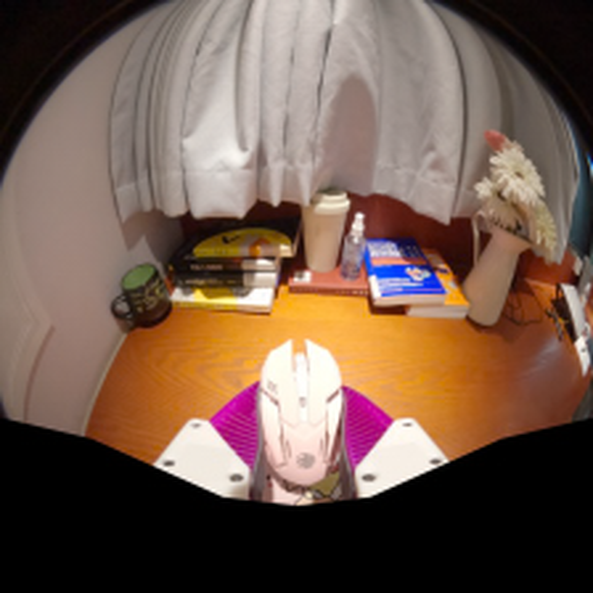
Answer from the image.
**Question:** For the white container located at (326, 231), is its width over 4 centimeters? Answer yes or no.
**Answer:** Yes.

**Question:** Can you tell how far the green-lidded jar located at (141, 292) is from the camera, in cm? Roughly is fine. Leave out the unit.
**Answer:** 34

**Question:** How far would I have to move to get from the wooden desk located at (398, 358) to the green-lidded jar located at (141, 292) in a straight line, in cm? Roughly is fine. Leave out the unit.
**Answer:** 45

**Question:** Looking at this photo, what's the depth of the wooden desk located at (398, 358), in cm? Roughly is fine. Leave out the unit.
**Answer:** 34

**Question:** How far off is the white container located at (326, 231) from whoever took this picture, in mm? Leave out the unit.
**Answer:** 406

